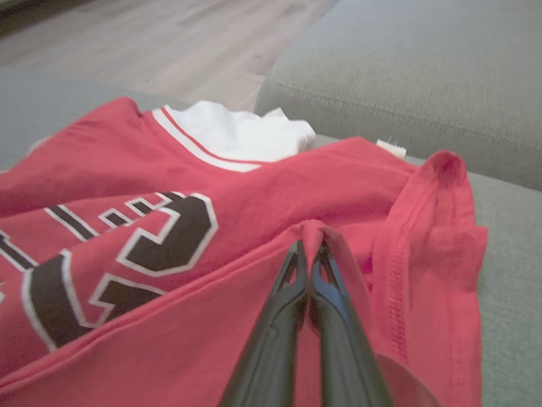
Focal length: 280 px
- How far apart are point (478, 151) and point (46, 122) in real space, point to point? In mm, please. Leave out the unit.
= 457
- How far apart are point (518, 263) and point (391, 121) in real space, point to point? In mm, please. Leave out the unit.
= 242
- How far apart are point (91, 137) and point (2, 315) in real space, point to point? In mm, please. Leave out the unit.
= 133
